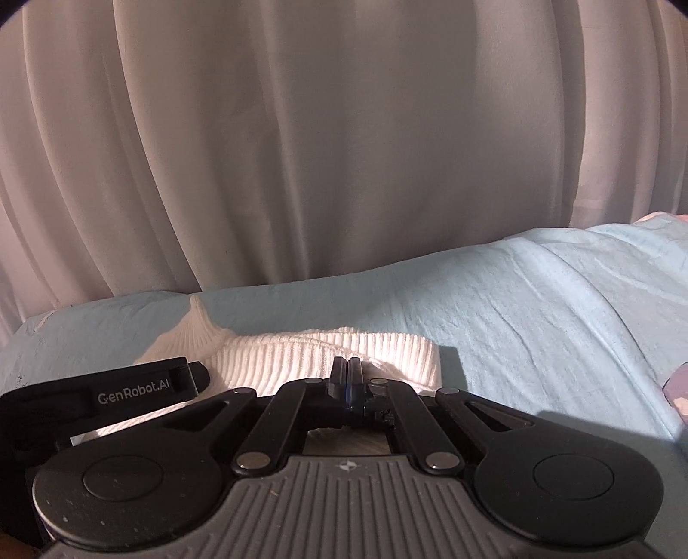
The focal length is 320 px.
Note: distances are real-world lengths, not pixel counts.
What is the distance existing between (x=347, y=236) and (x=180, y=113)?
0.239m

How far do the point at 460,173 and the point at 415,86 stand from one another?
0.354 ft

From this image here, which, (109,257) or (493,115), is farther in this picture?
(109,257)

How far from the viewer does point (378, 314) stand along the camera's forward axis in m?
0.226

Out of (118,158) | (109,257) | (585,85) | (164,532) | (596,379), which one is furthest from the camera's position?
(109,257)

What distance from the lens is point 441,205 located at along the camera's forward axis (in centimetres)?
34.8

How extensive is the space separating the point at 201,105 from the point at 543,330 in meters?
0.366

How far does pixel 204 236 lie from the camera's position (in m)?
0.347

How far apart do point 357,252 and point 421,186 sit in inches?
4.41

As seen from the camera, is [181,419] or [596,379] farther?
[596,379]

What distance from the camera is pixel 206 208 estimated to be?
333mm

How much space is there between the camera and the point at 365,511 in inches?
1.74

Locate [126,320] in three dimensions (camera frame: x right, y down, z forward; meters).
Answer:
(-0.261, 0.033, 0.313)

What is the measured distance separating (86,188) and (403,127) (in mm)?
401

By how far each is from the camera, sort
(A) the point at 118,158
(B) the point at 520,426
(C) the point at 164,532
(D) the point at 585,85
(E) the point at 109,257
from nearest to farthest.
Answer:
(C) the point at 164,532, (B) the point at 520,426, (D) the point at 585,85, (A) the point at 118,158, (E) the point at 109,257

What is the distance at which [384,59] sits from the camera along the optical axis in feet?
0.816

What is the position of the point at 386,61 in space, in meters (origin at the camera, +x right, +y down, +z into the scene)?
(0.037, -0.224, 0.251)

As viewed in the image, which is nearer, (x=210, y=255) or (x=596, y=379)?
(x=596, y=379)

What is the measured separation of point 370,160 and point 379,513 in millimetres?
326

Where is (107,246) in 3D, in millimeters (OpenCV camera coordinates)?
(-336, -65, 354)

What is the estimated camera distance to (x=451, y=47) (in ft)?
0.775

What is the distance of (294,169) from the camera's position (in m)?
0.324

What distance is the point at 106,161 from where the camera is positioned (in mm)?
289
